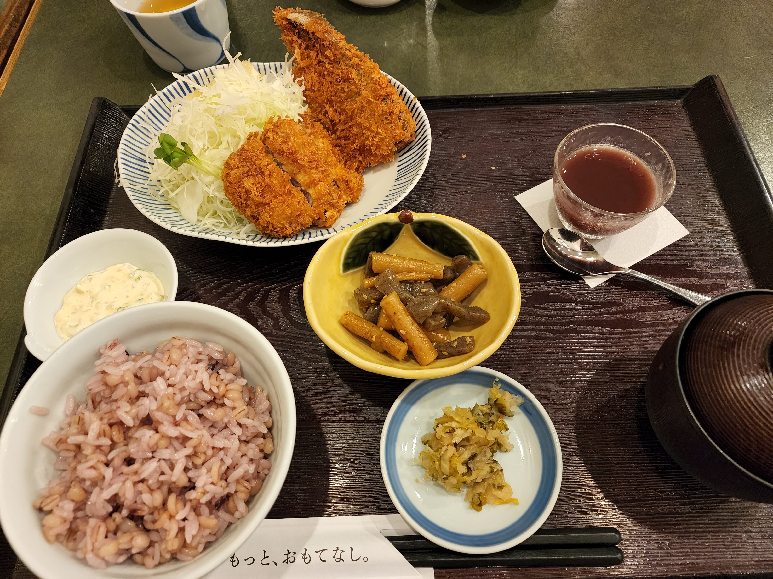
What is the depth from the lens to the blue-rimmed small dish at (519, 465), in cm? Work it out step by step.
Opposite edges: (473, 366), (473, 553)
Real span across the line of sight ≈ 9.7 cm
Apparent span = 553 - 366 = 187 px
Focal length ≈ 510 px
Distance = focal length · real span / apparent span = 510 · 9.7 / 187 = 26.5 cm
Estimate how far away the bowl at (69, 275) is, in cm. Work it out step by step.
Opposite edges: (24, 323), (171, 253)
Real span across the line of sight ≈ 9.6 cm
Apparent span = √((171 - 24)² + (323 - 253)²) = 163 px
Distance = focal length · real span / apparent span = 510 · 9.6 / 163 = 30.0 cm
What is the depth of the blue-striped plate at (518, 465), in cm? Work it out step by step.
Opposite edges: (474, 366), (474, 553)
Real span across the line of sight ≈ 9.8 cm
Apparent span = 553 - 366 = 187 px
Distance = focal length · real span / apparent span = 510 · 9.8 / 187 = 26.7 cm
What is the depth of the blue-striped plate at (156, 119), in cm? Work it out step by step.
Opposite edges: (117, 147), (425, 168)
Real span across the line of sight ≈ 21.3 cm
Apparent span = √((425 - 117)² + (168 - 147)²) = 309 px
Distance = focal length · real span / apparent span = 510 · 21.3 / 309 = 35.2 cm
